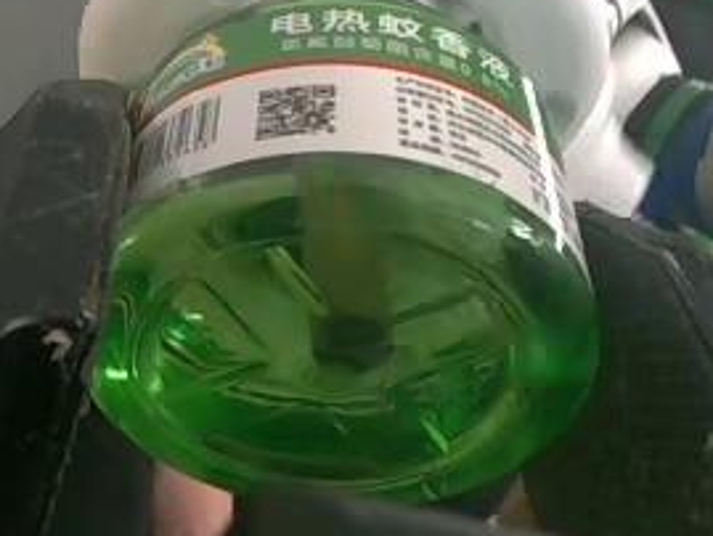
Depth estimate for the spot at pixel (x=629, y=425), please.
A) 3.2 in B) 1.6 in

A) 3.2 in

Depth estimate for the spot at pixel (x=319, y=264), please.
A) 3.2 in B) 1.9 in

A) 3.2 in

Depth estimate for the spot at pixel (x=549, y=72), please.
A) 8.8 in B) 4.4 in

B) 4.4 in

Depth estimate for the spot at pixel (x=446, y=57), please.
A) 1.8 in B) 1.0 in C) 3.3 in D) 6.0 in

C) 3.3 in

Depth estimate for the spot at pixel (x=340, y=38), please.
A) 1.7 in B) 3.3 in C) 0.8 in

B) 3.3 in

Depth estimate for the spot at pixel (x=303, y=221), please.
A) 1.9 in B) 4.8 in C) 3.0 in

C) 3.0 in

